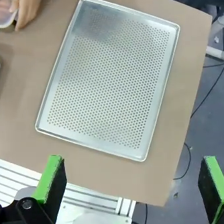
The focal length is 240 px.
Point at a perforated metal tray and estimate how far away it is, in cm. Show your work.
Pixel: (108, 75)
Edges: (89, 147), (130, 8)
Size in the image = √((130 - 89)² + (147 - 8)²) = 145 px
Physical size ≈ 40.8 cm
Depth = focal length · physical size / size in the image = 240 · 40.8 / 145 = 67.5 cm
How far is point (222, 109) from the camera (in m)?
1.624
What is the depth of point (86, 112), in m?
0.627
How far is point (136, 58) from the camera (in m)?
0.662
